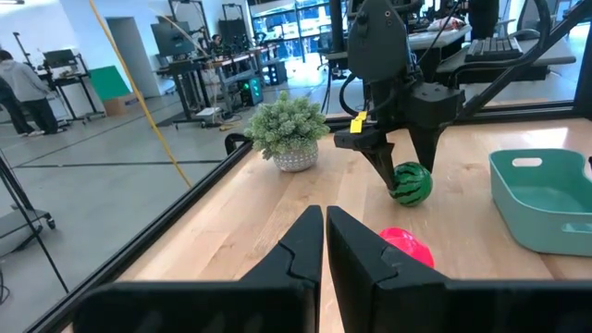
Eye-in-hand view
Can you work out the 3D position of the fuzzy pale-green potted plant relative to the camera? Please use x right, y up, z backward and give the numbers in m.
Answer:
-0.024, 0.067, -0.523
